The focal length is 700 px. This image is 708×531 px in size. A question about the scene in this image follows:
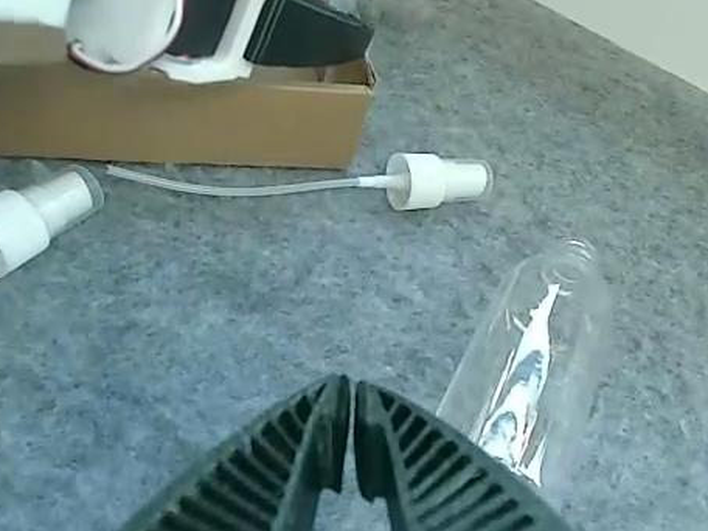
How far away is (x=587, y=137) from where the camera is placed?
0.349 metres

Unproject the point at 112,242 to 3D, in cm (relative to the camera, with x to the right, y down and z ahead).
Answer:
(-8.2, -0.8, 24.6)

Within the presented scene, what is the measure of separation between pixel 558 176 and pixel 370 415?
0.792 feet

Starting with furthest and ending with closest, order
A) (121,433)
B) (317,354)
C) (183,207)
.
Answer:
(183,207), (317,354), (121,433)

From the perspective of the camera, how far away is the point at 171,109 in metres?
0.252

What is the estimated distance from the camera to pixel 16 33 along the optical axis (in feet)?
1.002

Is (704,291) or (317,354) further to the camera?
(704,291)

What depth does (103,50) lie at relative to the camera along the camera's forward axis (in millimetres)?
186

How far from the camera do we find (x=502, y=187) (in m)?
0.309

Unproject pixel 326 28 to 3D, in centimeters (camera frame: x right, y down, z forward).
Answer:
(-0.9, -7.5, 22.4)

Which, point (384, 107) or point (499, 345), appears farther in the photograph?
point (384, 107)

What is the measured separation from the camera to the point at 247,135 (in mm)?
268

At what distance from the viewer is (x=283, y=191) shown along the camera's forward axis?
27.5 centimetres

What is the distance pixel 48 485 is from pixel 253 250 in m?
0.101

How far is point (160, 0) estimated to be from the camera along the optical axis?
177 mm

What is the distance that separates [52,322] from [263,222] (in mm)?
80

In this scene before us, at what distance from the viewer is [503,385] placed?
23.7cm

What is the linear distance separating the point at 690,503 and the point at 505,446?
6.5cm

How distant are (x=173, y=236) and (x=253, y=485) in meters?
0.169

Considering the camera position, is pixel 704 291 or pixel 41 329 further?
pixel 704 291

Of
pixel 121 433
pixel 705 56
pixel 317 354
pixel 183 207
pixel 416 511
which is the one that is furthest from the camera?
pixel 705 56

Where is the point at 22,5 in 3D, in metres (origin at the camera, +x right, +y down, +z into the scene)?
(-0.072, -0.057, 0.158)

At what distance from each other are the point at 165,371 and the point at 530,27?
308 millimetres
